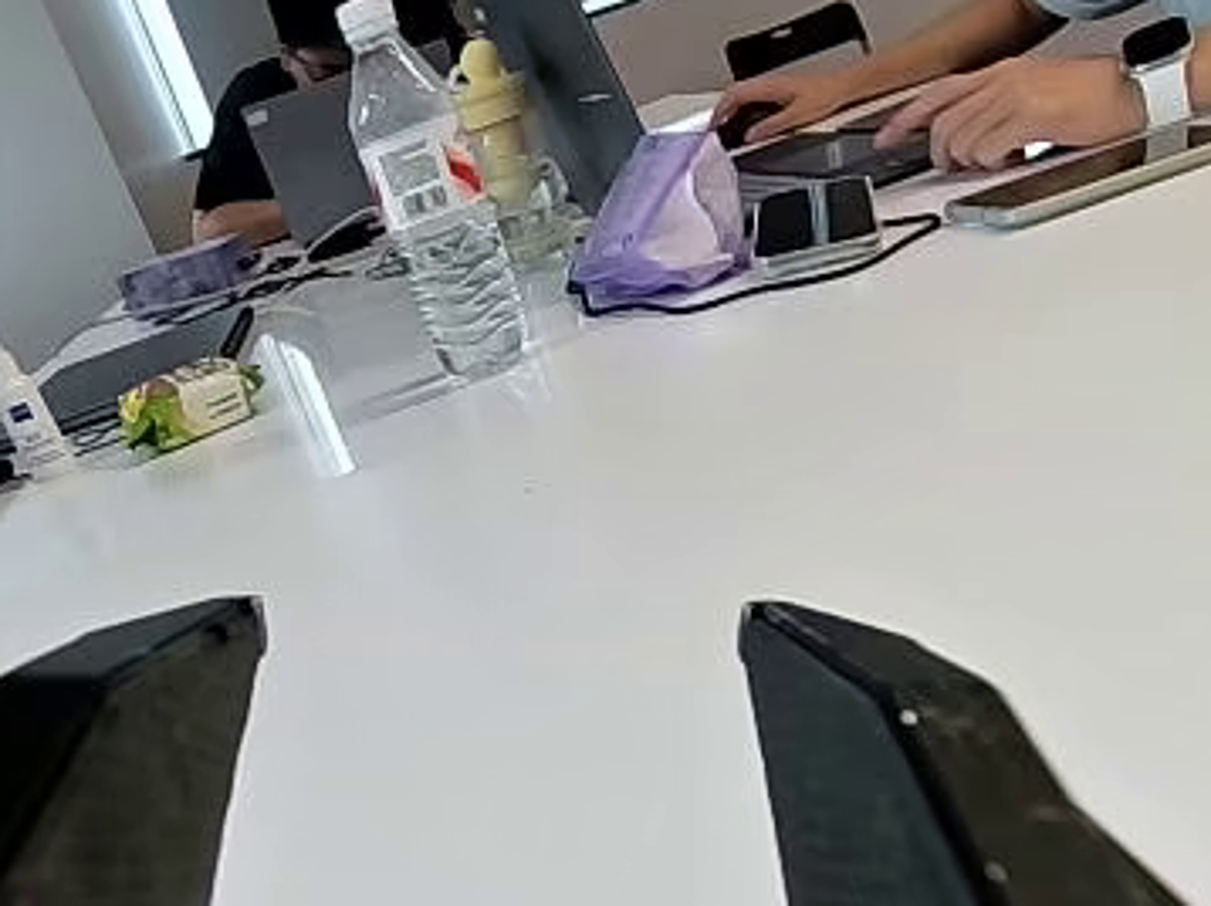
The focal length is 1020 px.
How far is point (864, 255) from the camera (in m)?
0.632
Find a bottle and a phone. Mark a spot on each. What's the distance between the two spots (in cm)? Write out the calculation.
Bottle: at (407, 130), depth ≈ 59.7 cm
Phone: at (1101, 174), depth ≈ 59.0 cm
Difference across the image ≈ 40.1 cm
Depth difference = 59.7 - 59.0 = 0.7 cm
Straight-line distance = √(difference across the image² + depth difference²) = √(40.1² + 0.7²) = 40.1 cm
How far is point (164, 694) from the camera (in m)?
0.080
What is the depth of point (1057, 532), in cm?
30.4
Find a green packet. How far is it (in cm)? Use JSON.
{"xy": [197, 400], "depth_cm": 73.0}
